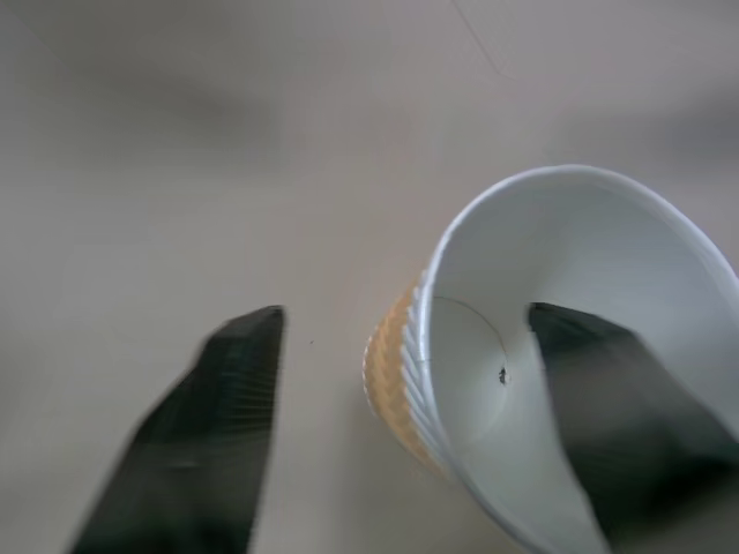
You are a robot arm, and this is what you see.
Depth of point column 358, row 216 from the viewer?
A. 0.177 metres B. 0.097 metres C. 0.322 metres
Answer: A
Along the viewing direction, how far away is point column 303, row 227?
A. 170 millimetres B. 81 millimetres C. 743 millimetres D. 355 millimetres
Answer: A
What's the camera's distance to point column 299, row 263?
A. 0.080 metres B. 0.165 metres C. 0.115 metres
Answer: B
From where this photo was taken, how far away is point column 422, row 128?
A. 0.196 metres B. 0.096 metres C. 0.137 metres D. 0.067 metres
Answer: A
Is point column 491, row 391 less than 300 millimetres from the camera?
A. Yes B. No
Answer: A
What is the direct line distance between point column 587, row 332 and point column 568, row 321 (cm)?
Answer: 0.6 centimetres.
